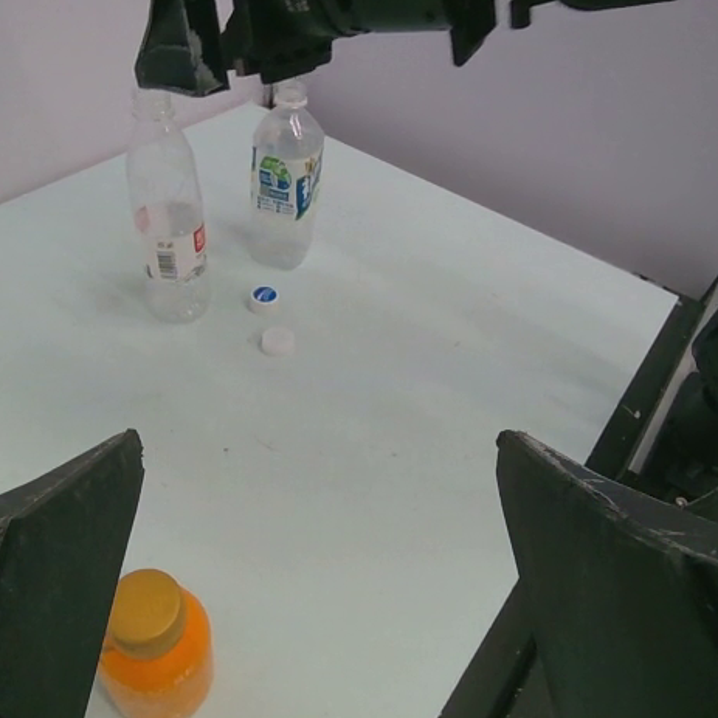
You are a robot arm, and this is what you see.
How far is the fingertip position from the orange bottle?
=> 23.2 cm
